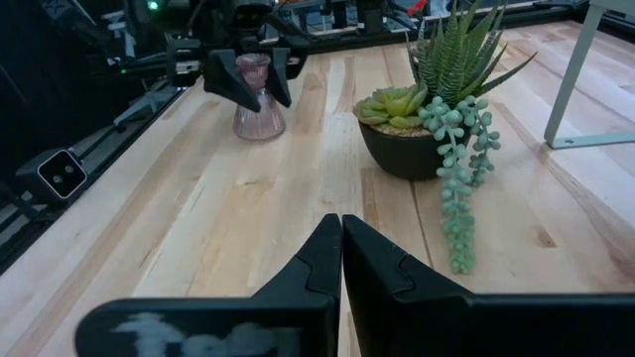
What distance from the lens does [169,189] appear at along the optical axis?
35.0cm

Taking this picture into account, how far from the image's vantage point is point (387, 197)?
28.8 centimetres

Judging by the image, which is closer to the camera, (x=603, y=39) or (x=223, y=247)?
(x=223, y=247)

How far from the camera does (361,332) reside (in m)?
0.08

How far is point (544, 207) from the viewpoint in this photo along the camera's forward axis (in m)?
0.25

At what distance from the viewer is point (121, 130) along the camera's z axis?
7.730 feet

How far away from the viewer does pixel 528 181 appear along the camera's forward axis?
0.910 ft

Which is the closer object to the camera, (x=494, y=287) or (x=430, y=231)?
(x=494, y=287)

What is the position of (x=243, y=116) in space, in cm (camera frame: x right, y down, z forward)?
(-9.0, -7.6, 40.0)

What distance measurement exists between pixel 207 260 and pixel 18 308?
148 millimetres

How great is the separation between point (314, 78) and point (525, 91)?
309mm

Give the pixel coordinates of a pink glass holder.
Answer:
[260,126]

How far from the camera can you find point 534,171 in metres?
0.29

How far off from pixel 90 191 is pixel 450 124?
1.268 ft

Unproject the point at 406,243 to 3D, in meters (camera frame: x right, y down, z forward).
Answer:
(0.068, 0.050, 0.244)

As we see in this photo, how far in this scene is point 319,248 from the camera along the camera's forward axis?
0.08 m

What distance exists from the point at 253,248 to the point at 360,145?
0.560 feet

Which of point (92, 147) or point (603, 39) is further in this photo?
point (92, 147)
